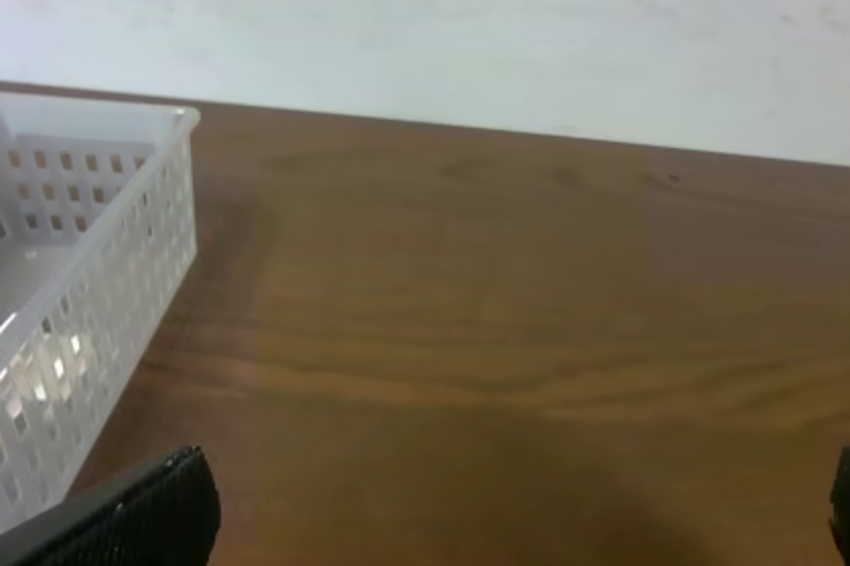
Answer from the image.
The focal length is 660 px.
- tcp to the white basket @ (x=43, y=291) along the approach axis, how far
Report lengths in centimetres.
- 13.1 cm
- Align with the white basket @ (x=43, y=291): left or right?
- left
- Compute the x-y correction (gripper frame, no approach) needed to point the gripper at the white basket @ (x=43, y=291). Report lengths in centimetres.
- left: 16.5 cm and down: 3.5 cm
